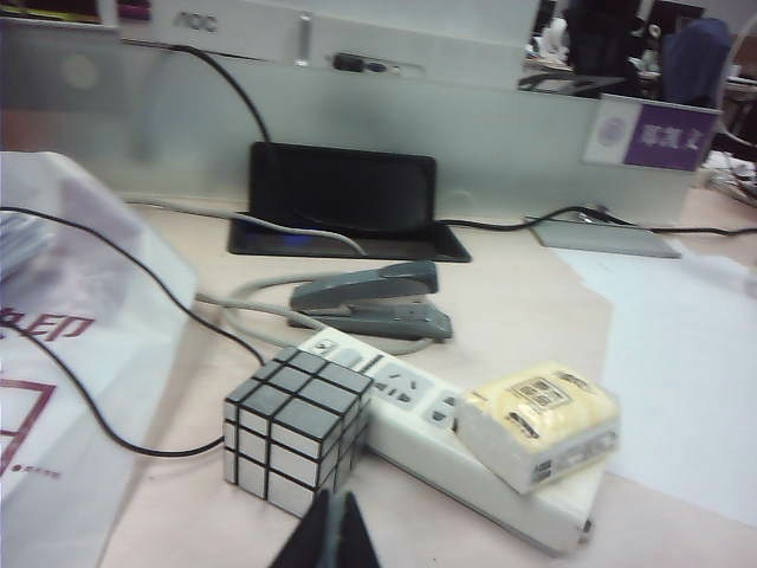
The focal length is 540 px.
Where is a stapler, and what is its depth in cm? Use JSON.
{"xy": [380, 301], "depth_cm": 42.9}
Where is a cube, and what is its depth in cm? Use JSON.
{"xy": [296, 419], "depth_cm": 26.0}
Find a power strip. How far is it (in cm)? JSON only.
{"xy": [411, 432], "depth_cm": 29.9}
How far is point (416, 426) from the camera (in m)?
0.300
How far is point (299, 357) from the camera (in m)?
0.304
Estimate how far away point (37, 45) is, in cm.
54.3
